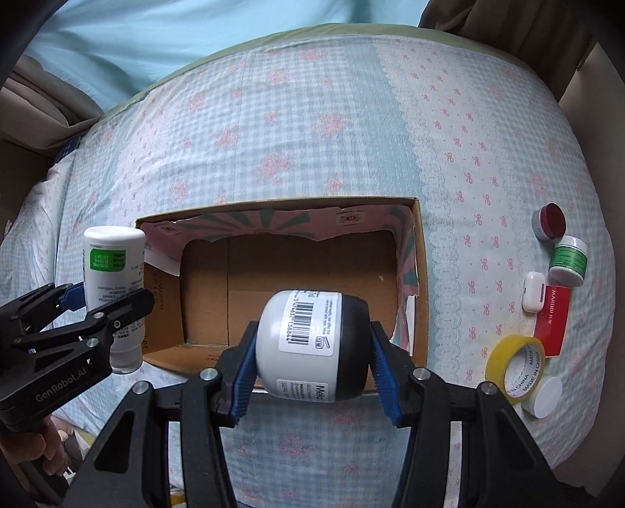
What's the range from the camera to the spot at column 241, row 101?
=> about 339 mm
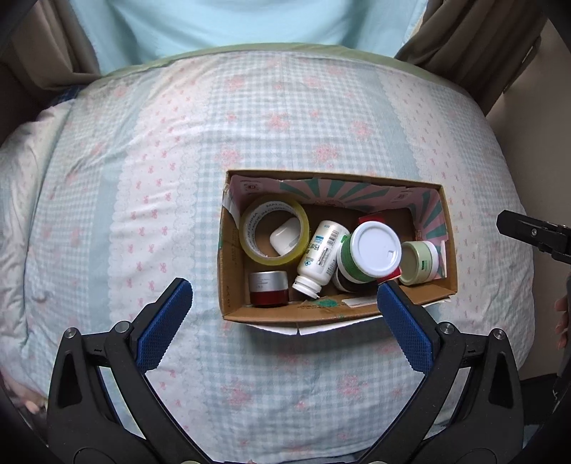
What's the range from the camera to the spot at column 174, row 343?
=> about 272 mm
